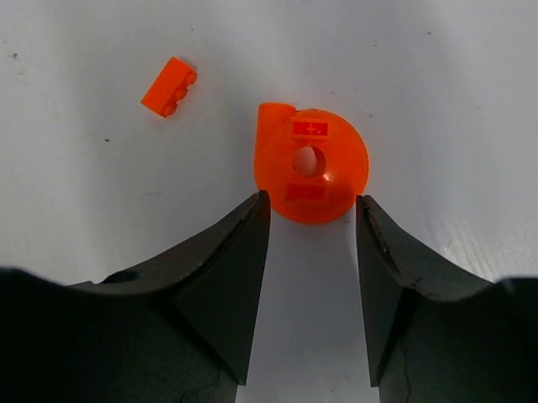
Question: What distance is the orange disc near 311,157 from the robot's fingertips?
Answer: The gap between the jaw tips and the orange disc near 311,157 is about 1.7 cm.

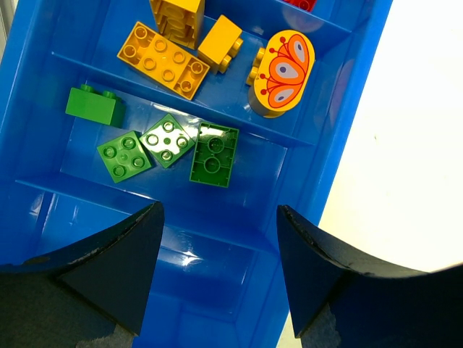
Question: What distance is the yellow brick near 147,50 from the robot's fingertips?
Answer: The gap between the jaw tips and the yellow brick near 147,50 is about 14.1 cm.

